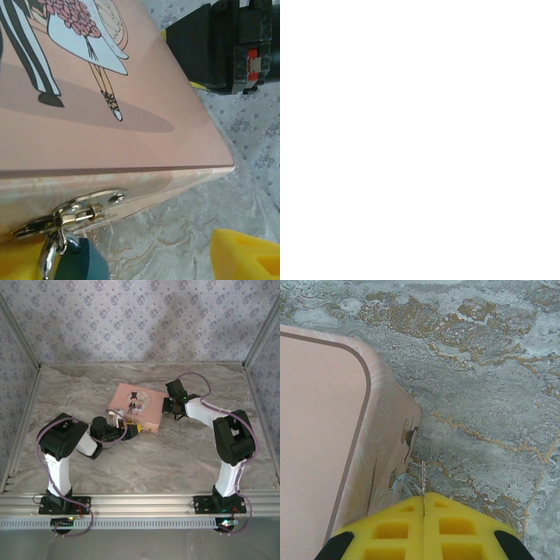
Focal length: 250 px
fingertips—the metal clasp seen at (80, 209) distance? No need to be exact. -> around 3 centimetres
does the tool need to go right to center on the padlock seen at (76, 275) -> no
